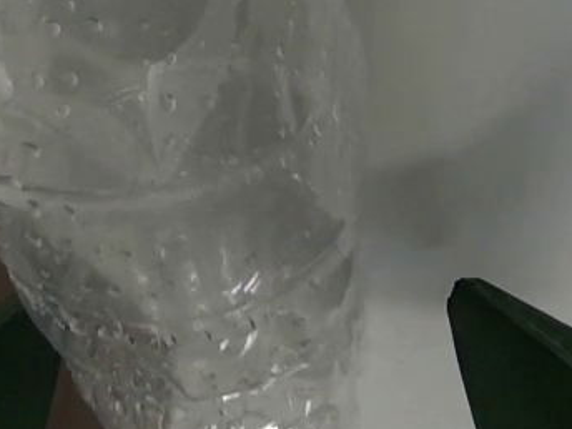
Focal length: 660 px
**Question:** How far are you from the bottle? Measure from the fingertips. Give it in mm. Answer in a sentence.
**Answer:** From the fingertips, the distance to the bottle comes to 74 millimeters.

